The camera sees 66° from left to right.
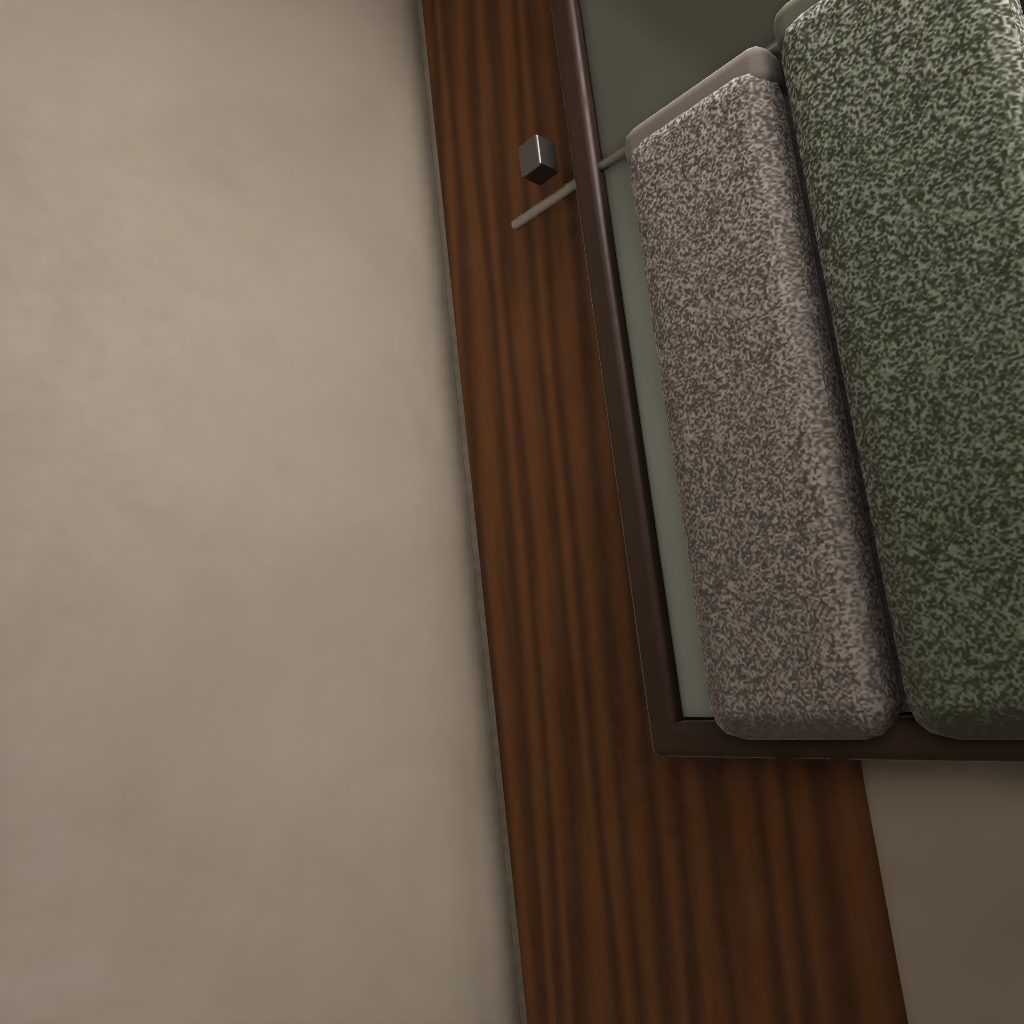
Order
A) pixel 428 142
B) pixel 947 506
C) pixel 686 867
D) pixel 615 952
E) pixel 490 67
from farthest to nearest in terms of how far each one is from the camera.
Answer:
pixel 428 142 → pixel 490 67 → pixel 615 952 → pixel 686 867 → pixel 947 506

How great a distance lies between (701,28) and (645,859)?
1.046m

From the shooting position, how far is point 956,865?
77.0 centimetres

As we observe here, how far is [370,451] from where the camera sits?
122.5cm

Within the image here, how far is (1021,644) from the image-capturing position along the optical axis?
0.642 metres

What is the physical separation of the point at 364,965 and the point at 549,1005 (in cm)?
29.1

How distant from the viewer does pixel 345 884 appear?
1051 millimetres

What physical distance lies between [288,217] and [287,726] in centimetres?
75.7

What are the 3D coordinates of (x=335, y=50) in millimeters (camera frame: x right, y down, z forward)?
(-302, -790, 1349)

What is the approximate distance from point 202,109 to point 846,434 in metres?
1.002

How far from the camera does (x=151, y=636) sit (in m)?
0.949

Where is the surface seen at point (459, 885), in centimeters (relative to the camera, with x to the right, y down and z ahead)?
(-7.8, 55.6, 117.2)

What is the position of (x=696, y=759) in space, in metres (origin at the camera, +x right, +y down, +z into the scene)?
(0.230, 0.308, 0.982)

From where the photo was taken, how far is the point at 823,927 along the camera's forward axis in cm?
85.7

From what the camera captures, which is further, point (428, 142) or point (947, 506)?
point (428, 142)

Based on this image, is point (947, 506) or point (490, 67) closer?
point (947, 506)

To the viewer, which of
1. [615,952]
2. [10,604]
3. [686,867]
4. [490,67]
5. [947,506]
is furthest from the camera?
[490,67]

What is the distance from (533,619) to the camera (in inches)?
47.25

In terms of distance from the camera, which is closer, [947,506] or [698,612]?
[947,506]

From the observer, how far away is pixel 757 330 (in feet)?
2.716

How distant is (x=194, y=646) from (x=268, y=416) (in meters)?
0.336

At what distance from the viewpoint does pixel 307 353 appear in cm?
118.3

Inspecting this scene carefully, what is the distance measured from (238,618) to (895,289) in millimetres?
844
